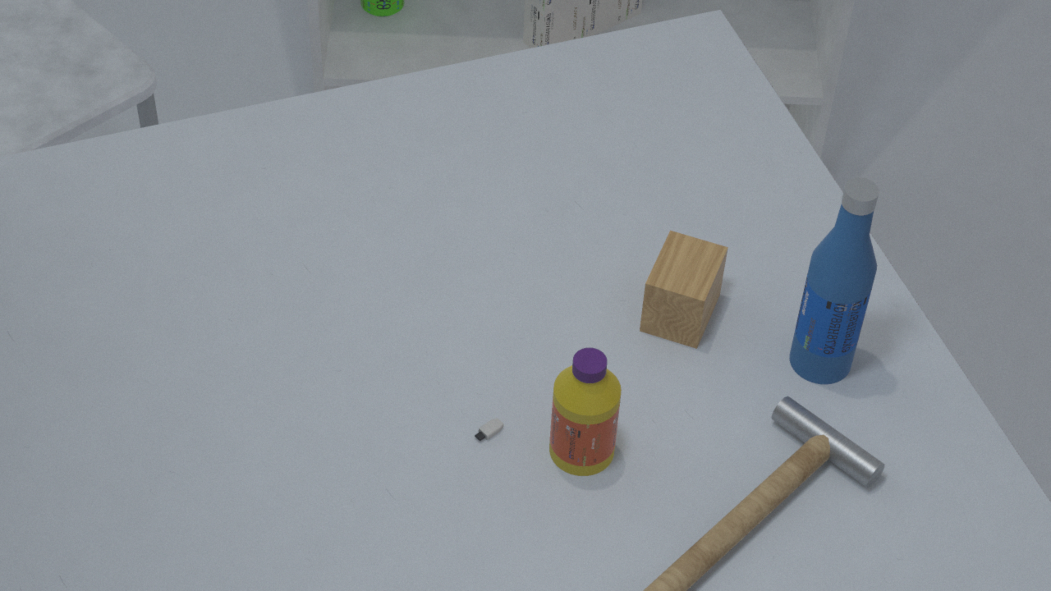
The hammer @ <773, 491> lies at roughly 1.57 m from the camera.
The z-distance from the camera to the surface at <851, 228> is 1.55 m.
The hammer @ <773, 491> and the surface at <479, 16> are 1.55 m apart.
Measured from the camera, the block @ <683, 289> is 1.67 m away.
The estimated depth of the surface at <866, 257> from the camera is 1.58 m.
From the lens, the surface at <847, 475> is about 1.62 m away.
